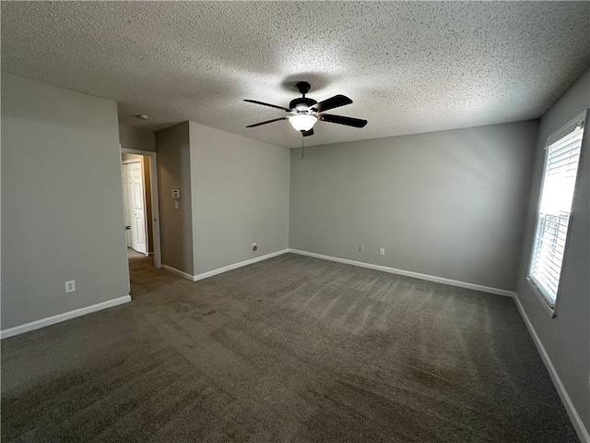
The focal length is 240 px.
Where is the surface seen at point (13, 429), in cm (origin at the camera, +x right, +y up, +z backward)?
(-167, -123, -145)

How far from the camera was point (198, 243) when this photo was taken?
3850mm

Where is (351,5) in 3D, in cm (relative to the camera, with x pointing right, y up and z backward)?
(31, 118, -133)

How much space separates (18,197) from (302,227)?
4292mm

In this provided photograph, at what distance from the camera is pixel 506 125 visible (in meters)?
3.36

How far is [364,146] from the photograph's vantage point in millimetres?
4551

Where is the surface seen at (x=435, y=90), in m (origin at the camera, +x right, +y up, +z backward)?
(1.38, 1.28, -2.38)

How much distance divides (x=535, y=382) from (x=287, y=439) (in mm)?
1978

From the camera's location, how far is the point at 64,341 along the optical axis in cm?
230

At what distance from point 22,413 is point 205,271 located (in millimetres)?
2466

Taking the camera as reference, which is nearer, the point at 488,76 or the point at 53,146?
the point at 488,76

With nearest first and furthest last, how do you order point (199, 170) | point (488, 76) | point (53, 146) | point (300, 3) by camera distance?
point (300, 3) → point (488, 76) → point (53, 146) → point (199, 170)

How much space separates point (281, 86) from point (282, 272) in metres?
2.98

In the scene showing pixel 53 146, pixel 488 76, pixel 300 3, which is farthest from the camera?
pixel 53 146

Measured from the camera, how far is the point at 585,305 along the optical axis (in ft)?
5.23

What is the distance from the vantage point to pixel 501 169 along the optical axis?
3428 millimetres

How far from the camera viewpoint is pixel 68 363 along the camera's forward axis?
2.02m

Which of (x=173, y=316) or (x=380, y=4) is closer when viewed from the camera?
(x=380, y=4)

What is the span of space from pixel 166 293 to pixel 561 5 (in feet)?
14.4

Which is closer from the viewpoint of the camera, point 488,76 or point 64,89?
point 488,76

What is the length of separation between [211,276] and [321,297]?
1884mm

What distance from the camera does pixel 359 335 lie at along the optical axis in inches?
98.2

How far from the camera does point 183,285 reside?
3666 mm
